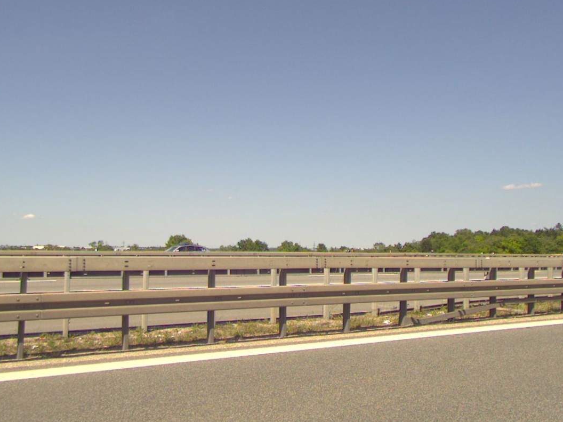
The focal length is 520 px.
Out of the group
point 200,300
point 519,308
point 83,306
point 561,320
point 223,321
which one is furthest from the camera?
point 519,308

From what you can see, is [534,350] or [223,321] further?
[223,321]

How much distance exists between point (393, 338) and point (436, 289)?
8.54ft

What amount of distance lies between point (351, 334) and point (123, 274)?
3438 millimetres

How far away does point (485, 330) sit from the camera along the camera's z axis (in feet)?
29.3

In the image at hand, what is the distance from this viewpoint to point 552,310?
12.1 meters

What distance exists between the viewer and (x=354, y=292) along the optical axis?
890cm

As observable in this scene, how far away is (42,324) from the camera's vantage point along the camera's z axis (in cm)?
917

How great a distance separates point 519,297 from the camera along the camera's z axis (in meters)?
12.1

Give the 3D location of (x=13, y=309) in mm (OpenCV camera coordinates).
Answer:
(-3148, 1114, 5777)

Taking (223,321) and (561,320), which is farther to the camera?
(561,320)

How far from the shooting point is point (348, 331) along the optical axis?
28.2 feet

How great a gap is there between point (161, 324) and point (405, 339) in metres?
4.12

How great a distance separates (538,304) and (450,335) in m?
6.52

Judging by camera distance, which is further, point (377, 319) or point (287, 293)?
point (377, 319)

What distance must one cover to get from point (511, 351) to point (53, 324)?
293 inches

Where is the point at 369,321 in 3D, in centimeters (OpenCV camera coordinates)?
(165, 203, 1028)

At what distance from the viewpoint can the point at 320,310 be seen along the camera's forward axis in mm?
11136

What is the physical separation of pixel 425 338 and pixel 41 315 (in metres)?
5.32

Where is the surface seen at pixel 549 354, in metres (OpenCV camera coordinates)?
(3.40, 1.78, 7.24)

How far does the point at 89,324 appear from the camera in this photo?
9.31 m

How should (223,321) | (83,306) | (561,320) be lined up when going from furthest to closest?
(561,320), (223,321), (83,306)

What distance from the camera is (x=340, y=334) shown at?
801 cm
